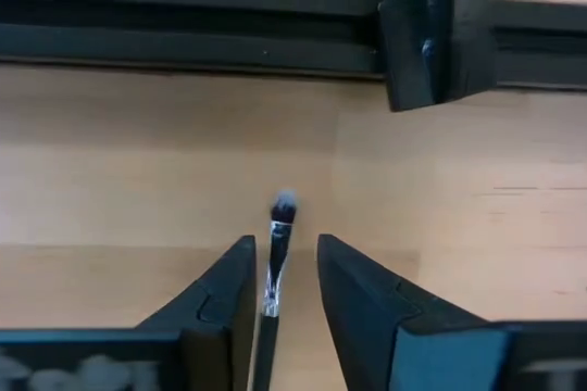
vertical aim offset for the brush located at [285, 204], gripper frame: 0.5 inches up
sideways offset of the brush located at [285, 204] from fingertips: 0.1 inches to the left
